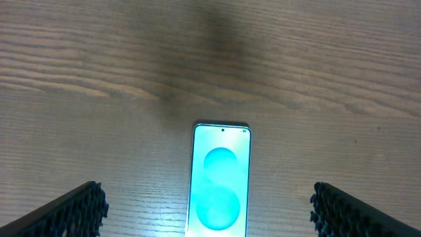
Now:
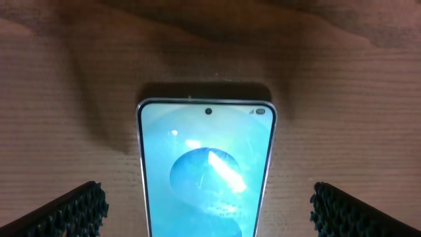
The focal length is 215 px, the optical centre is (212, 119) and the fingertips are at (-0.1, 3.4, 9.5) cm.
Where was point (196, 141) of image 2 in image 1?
[217, 143]
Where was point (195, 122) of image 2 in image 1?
[217, 135]
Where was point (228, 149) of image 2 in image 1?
[231, 148]
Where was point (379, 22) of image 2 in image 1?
[288, 99]
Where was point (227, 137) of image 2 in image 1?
[230, 142]
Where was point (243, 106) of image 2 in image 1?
[237, 128]
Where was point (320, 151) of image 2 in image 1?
[276, 157]
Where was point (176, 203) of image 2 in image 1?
[205, 177]
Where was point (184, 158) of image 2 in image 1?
[211, 152]
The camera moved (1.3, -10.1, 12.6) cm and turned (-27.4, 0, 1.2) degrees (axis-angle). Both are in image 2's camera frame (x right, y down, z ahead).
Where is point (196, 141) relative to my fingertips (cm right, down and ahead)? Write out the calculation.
Match in image 1: (217, 143)
Lens distortion: small
Without the rotation = (217, 143) rotated by (27.4, 0, -1.2) degrees = (217, 36)
Shift in y = 36 - 141 = -105 px
Pixels from centre = 36 - 119 = -83 px
Depth = (focal length × move down - pixels from centre × move ahead) / shift = (215 × (-10.1) - (-83) × 12.6) / (-105) = (-2171.5 - (-1045.8)) / (-105) = -1125.7 / (-105) = 10.7 cm
Right of the camera = (x - centre x) × depth / focal length = (196 - 212) × 10.7 / 215 = -0.8 cm
Down from the camera = (y - centre y) × depth / focal length = (141 - 119) × 10.7 / 215 = 1.1 cm
From the fingertips = (right, down, depth) - fingertips = (-0.8, 1.1, 10.7) - (-0.1, 3.4, 9.5) = (-0.7, -2.3, 1.2) cm
Between the fingers? no
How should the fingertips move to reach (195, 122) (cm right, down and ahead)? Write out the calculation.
Match in image 1: (217, 135)
Lens distortion: small
Without the rotation = (217, 135) rotated by (27.4, 0, -1.2) degrees = (217, 27)
Shift in y = 27 - 122 = -95 px
Pixels from centre = 27 - 119 = -92 px
Depth = (focal length × move down - pixels from centre × move ahead) / shift = (215 × (-10.1) - (-92) × 12.6) / (-95) = (-2171.5 - (-1159.2)) / (-95) = -1012.3 / (-95) = 10.7 cm
Right of the camera = (x - centre x) × depth / focal length = (195 - 212) × 10.7 / 215 = -0.8 cm
Down from the camera = (y - centre y) × depth / focal length = (122 - 119) × 10.7 / 215 = 0.1 cm
From the fingertips = (right, down, depth) - fingertips = (-0.8, 0.1, 10.7) - (-0.1, 3.4, 9.5) = (-0.7, -3.3, 1.2) cm
Between the fingers? no
